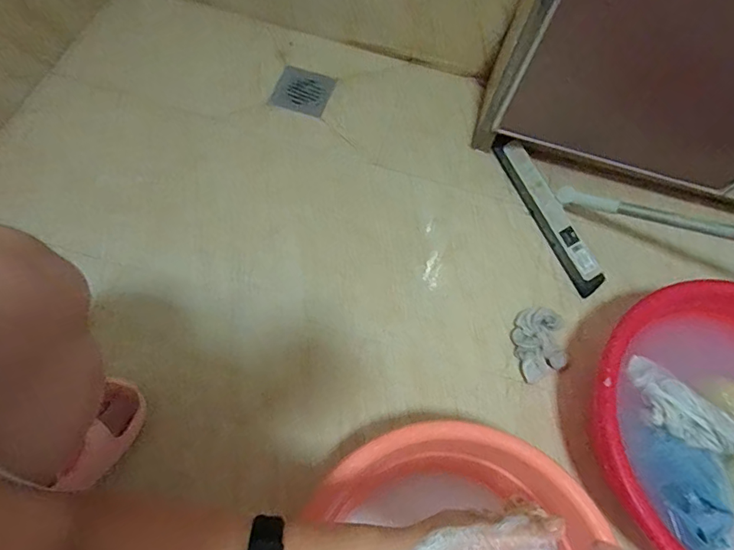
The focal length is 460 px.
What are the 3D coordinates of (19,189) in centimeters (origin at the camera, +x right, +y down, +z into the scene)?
(-57.6, -14.2, 77.1)

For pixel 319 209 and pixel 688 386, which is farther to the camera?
pixel 319 209

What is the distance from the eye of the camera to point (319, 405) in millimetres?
615

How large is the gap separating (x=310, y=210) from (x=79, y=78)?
0.486m

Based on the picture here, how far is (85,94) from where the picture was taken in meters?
0.815

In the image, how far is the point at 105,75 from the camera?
0.840m

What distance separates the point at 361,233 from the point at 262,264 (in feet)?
0.525

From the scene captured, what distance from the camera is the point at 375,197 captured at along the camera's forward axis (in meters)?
0.755

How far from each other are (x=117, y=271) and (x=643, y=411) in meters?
0.723

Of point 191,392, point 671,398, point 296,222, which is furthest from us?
point 296,222

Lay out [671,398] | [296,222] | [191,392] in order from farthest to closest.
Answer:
[296,222] > [191,392] > [671,398]

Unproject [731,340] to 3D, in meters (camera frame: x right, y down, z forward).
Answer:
(0.455, 0.081, 0.563)

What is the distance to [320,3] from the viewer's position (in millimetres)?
831

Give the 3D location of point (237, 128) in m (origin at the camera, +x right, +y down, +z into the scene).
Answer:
(-0.222, -0.250, 0.787)

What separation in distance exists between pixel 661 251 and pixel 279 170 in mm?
654

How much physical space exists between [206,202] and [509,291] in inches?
19.28

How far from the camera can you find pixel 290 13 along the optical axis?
0.846m

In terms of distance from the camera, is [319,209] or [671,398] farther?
[319,209]

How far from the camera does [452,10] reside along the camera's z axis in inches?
30.57

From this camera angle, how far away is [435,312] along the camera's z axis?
0.674 m

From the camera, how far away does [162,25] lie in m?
0.882

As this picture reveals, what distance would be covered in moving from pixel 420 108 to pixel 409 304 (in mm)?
377
